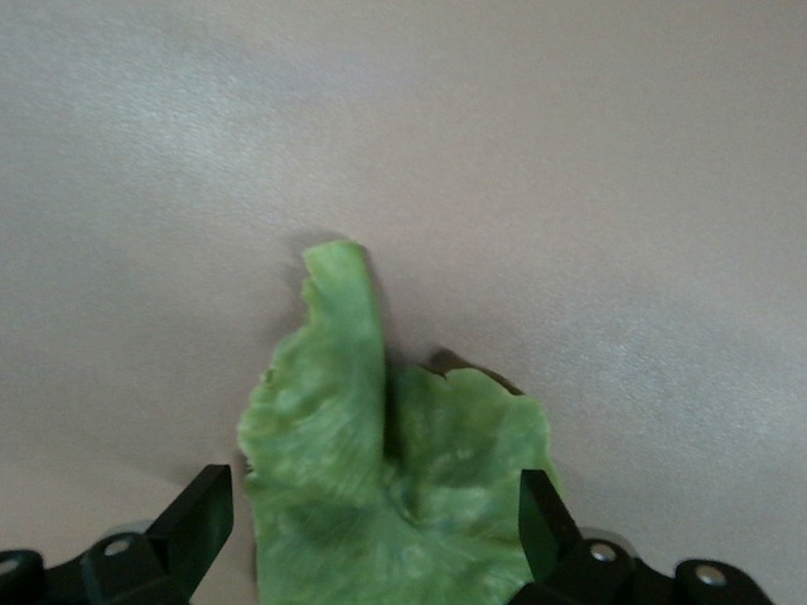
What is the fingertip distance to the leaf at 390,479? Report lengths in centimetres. 1.2
